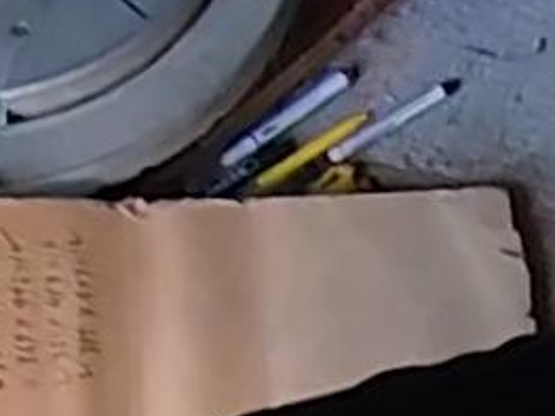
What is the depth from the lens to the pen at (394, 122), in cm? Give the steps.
Edge pixels: (328, 160), (461, 80)
True size across the view ≈ 10.1 cm
Size in pixels = √((461 − 328)² + (160 − 80)²) = 155 px
Focal length ≈ 1240 px
Depth = focal length × true size / size in pixels = 1240 × 10.1 / 155 = 80.8 cm
